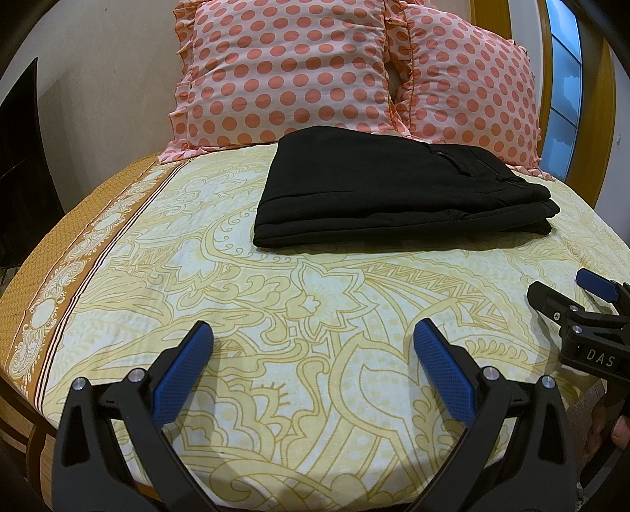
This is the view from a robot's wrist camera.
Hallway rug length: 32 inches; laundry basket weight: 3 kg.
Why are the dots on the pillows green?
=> The dots on the pillows aren't green; they are a pinkish-orange colour.
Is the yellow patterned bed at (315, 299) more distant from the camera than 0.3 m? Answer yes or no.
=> No
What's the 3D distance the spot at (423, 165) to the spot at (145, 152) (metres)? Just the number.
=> 0.611
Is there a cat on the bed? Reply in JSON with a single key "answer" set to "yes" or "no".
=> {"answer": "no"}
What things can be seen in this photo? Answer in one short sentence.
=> A bed with a patterned sheet, pillows, a folded cloth item, and gripper fingers are in view.
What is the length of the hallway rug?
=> 32 inches
